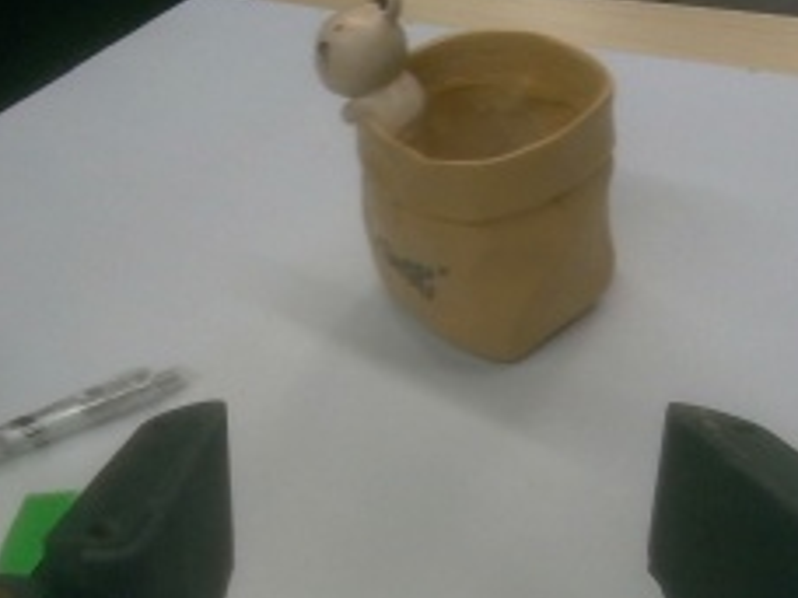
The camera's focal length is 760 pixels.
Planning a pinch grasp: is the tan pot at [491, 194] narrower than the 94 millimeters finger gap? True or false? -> true
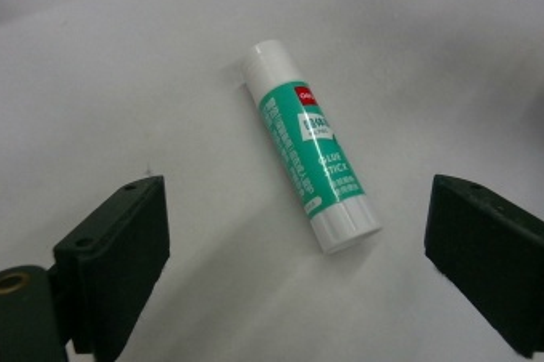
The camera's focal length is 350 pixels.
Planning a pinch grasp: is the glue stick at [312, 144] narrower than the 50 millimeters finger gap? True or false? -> true
